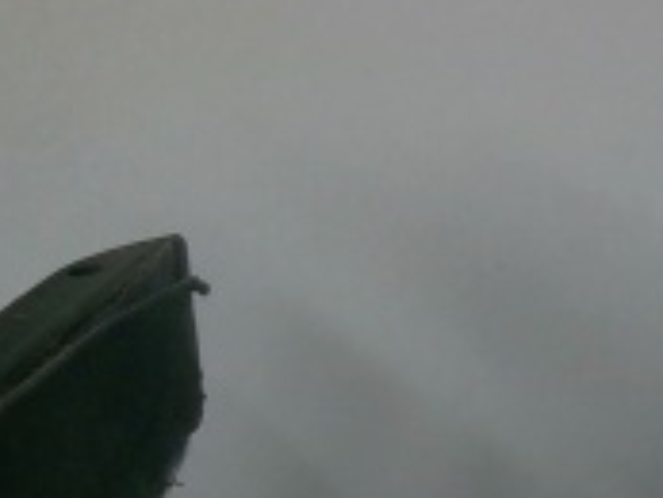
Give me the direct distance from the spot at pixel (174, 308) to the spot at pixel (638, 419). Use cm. 7.9
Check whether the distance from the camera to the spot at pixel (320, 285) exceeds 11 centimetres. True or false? True
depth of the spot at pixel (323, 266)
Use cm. 15.8
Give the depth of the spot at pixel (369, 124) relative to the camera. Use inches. 6.9
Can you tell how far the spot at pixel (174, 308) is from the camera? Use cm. 9.0
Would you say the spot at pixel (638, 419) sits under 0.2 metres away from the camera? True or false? True
